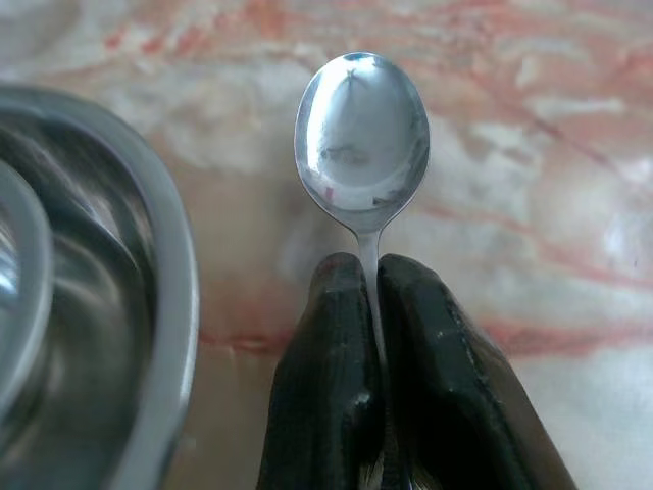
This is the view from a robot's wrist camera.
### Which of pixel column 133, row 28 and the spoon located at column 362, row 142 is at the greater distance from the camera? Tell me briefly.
Pixel column 133, row 28 is further away.

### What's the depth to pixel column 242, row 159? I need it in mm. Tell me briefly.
Estimated at 165 millimeters.

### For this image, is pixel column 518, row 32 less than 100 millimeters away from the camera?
no

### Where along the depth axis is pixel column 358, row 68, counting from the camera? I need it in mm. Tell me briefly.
It's roughly 126 millimeters from the lens.

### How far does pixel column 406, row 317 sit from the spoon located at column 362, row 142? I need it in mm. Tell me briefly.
About 70 millimeters, straight-line.

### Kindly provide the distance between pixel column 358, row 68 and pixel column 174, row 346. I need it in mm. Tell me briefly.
They're about 96 millimeters apart.

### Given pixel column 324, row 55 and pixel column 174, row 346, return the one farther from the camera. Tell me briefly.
Pixel column 324, row 55, I'd say.

